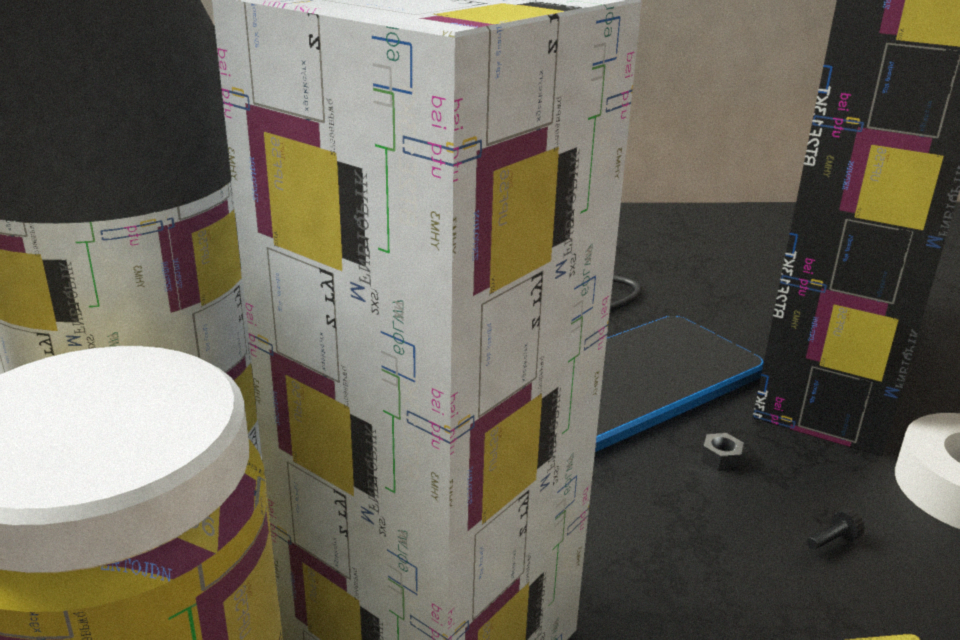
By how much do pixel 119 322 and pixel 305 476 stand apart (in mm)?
65

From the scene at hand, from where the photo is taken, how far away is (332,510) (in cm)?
24.2

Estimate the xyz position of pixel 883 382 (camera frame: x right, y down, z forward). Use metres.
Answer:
(0.175, 0.027, 0.382)

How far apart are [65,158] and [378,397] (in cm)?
9.5

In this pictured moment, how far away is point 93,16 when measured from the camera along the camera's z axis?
0.21 metres

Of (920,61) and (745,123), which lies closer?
(920,61)

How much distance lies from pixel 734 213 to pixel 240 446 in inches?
21.85

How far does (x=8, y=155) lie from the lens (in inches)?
8.36

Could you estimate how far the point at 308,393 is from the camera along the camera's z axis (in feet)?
0.75

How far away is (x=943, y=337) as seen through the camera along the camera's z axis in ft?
1.64

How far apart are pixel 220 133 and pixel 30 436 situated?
102 mm

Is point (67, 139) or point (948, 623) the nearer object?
point (67, 139)

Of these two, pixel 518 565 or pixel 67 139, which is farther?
pixel 518 565

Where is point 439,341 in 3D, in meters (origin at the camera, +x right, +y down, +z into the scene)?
(-0.009, 0.005, 0.190)

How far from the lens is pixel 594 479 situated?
14.83 inches

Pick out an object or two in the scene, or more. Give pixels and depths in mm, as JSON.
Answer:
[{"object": "nut", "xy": [722, 452], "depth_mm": 382}]

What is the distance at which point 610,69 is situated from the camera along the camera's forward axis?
206mm

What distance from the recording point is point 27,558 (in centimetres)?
15.8
